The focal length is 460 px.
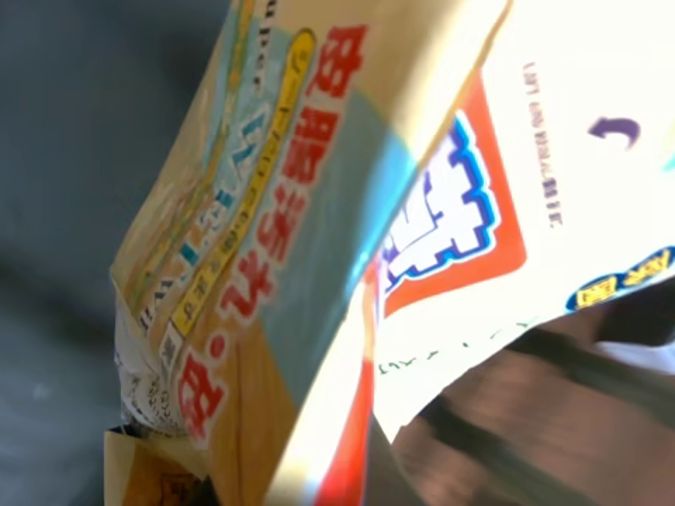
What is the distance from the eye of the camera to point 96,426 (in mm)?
217

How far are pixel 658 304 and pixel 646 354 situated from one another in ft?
0.181

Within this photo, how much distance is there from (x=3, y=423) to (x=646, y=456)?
0.783 meters

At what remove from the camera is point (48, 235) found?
0.187 m

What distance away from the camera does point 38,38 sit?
16.8 centimetres

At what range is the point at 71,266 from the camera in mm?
195

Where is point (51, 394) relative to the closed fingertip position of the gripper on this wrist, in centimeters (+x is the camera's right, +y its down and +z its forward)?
(-12.5, 3.3, 10.7)

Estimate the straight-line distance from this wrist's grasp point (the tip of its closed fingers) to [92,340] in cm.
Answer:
15.5

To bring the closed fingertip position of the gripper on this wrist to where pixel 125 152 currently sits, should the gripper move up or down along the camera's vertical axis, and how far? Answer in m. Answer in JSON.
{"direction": "up", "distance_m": 0.079}

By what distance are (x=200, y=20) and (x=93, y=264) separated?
12.1cm

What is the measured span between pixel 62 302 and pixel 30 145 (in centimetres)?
7.0

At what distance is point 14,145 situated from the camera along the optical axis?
0.172 m

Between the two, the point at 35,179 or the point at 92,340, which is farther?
the point at 92,340

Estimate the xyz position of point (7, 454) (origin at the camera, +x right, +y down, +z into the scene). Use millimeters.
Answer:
(-154, 95, 198)

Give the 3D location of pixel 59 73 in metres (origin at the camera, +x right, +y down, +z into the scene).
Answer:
(-0.113, -0.073, 0.175)

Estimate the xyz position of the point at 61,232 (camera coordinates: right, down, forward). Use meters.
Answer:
(-0.121, -0.009, 0.189)

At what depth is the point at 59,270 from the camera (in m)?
0.192

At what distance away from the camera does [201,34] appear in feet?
0.662

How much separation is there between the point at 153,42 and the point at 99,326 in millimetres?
132

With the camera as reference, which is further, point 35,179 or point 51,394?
point 51,394

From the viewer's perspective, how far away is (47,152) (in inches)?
7.06

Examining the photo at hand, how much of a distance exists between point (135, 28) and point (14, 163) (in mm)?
76

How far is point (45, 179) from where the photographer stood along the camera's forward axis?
181 mm
